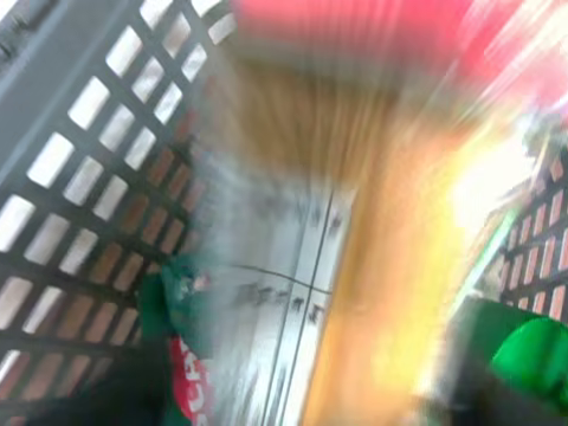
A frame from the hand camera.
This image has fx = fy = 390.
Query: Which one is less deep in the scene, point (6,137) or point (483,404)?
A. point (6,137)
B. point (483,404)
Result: B
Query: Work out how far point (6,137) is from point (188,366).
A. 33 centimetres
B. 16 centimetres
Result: B
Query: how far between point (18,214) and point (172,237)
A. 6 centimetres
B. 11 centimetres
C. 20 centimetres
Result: B
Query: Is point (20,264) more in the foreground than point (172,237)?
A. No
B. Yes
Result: B
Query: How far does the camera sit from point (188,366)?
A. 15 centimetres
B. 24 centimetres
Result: B
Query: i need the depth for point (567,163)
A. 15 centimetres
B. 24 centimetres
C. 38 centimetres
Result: B
